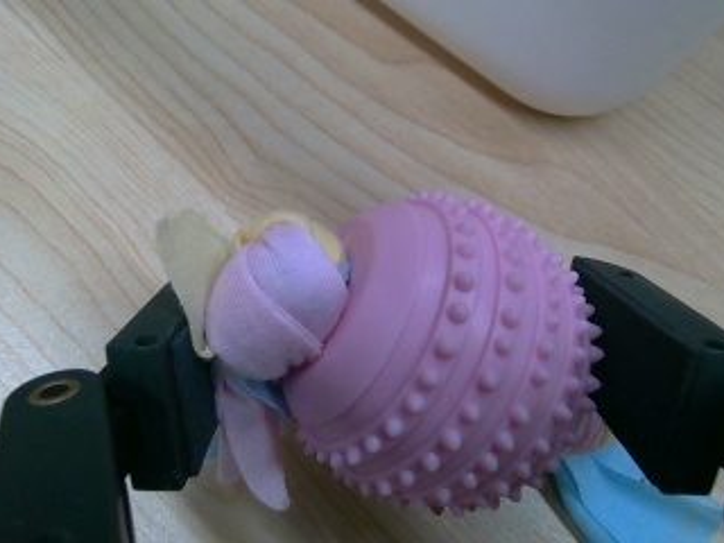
Tell me how far into the scene the spot at pixel x=419, y=121 sits, measured from the camera. Measure in centimetres.
=> 15.3 centimetres
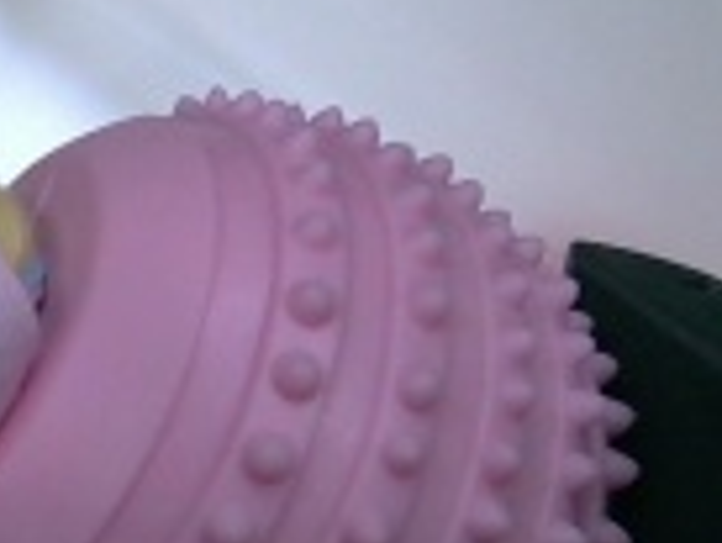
Tell me how far into the scene the spot at pixel x=60, y=108 sits, measured from the camera. Measure in centimetres.
=> 35.2 centimetres
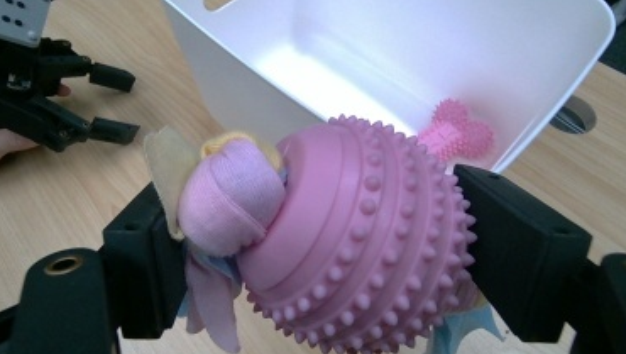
Tell me how far into the scene the spot at pixel x=313, y=19 sits, measured from the camera. Measure in centimetres.
=> 39.2 centimetres
